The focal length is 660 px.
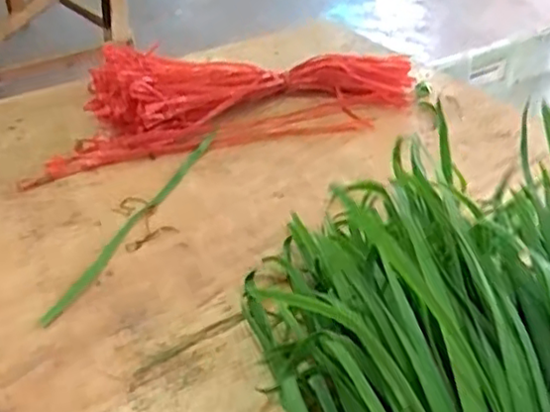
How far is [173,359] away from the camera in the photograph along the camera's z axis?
42.1 cm

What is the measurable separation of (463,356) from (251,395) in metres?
0.14

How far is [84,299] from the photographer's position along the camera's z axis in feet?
1.49

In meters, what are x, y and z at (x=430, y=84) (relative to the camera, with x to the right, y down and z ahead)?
(0.172, -0.134, 0.746)

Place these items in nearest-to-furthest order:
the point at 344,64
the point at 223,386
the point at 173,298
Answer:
the point at 223,386 → the point at 173,298 → the point at 344,64

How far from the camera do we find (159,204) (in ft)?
1.77

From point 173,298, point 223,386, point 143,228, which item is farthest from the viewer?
point 143,228

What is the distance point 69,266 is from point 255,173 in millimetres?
186

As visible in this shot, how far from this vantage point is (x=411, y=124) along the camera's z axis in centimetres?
68.8

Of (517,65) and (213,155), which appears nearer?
(213,155)

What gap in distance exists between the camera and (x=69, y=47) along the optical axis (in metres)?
1.46

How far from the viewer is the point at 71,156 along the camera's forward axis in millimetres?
563

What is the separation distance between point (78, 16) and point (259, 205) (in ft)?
3.28

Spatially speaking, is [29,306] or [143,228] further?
[143,228]

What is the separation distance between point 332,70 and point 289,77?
0.158 feet

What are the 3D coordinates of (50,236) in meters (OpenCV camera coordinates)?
(-0.174, 0.023, 0.506)

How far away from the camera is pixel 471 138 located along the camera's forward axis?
27.62 inches

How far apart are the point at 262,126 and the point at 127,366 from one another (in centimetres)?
31.3

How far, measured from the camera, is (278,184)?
1.909 feet

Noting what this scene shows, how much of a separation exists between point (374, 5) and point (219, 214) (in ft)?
7.07

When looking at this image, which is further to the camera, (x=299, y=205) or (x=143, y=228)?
(x=299, y=205)

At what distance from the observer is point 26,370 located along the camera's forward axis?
40.8 cm

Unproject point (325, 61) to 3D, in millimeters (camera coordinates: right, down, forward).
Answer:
(55, -157, 728)
